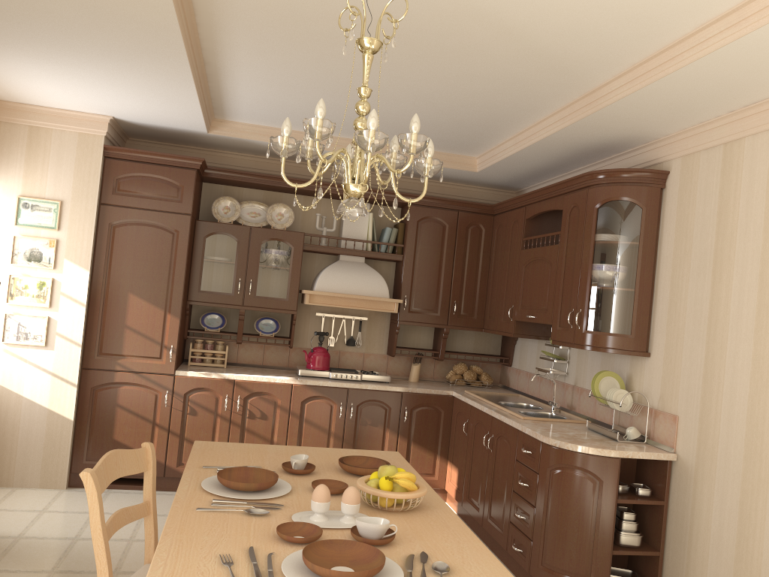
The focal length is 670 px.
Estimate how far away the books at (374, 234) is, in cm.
536.5
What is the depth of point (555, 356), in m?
4.572
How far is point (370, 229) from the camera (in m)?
5.330
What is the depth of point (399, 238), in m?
5.368
